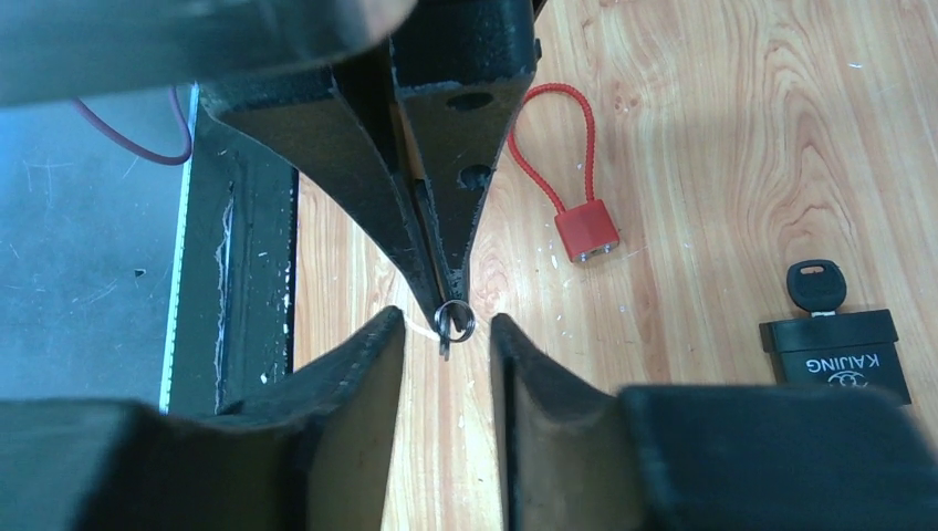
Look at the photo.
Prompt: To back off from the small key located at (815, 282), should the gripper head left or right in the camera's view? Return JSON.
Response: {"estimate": "left"}

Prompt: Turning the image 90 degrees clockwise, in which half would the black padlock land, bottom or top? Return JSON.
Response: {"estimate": "bottom"}

